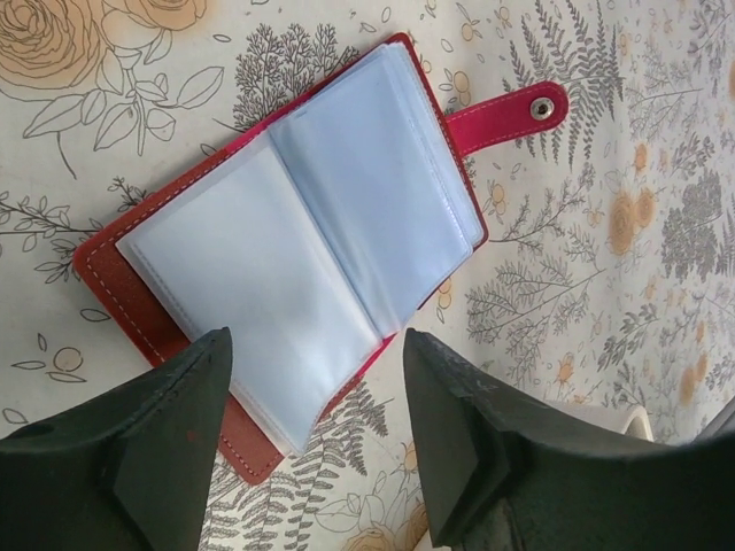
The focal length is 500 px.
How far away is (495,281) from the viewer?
26.8cm

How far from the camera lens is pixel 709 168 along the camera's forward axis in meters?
0.48

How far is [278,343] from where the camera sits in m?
0.17

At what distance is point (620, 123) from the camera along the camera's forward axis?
0.35 meters

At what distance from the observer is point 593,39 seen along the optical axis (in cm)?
32.1

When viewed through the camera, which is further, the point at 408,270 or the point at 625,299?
the point at 625,299

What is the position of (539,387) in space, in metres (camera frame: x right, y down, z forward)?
(0.103, 0.068, 0.306)

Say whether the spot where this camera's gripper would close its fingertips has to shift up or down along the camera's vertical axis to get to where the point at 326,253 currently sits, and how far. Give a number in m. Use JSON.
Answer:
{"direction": "up", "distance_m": 0.029}

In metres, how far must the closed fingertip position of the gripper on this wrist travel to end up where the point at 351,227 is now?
0.06

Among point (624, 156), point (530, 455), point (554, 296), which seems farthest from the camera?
point (624, 156)

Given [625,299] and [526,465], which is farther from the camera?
[625,299]

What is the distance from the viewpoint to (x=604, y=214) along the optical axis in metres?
0.35

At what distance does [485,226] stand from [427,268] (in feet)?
0.15

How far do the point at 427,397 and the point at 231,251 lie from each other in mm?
78

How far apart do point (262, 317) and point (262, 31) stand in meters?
0.10

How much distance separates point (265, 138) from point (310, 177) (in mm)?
21

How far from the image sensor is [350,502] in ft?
0.69

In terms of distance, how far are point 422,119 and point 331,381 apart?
0.366ft

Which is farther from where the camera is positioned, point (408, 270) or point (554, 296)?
point (554, 296)

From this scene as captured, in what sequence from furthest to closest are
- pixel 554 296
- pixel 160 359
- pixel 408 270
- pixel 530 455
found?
pixel 554 296, pixel 408 270, pixel 160 359, pixel 530 455

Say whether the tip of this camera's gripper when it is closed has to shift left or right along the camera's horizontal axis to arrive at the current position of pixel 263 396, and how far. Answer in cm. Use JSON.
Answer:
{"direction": "left", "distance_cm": 2.1}

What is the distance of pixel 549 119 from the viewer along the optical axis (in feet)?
0.74

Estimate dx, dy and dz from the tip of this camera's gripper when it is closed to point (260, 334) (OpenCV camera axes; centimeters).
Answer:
(-2.2, 0.0, 1.7)

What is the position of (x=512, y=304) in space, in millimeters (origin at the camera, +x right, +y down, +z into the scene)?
(80, 16, 281)

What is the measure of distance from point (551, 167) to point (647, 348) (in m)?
0.21

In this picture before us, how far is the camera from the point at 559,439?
70 millimetres

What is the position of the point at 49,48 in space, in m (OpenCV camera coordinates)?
(-0.085, -0.061, 0.125)
